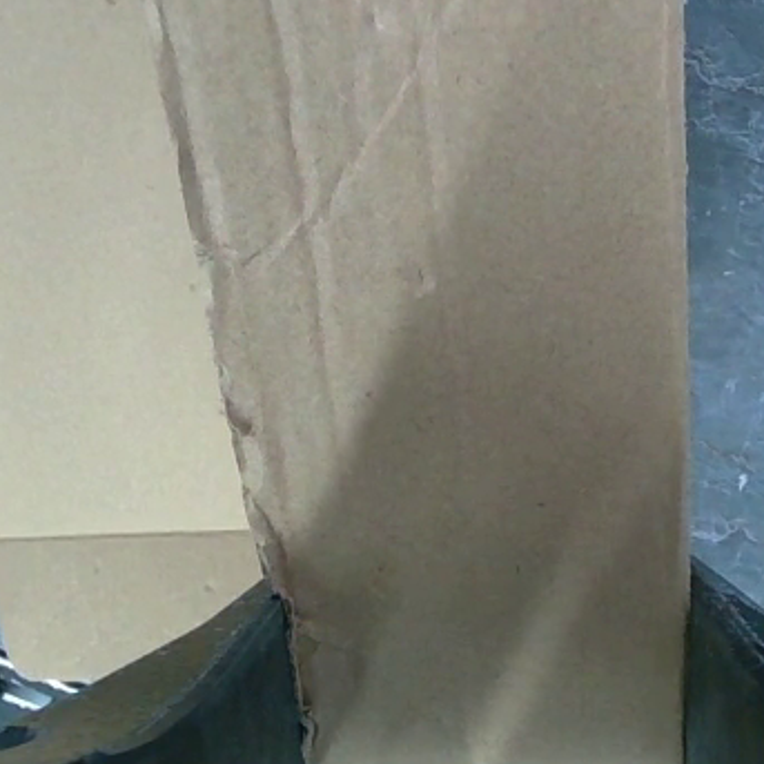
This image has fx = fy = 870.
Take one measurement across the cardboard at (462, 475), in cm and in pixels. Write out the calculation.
Actual size: about 5.8 cm
Endpoints: (243, 479), (684, 471)
Apparent size = sqrt((684 - 243)^2 + (479 - 471)^2) = 441 px
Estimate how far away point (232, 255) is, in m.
0.104
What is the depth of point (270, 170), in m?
0.101
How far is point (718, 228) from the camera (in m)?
0.278
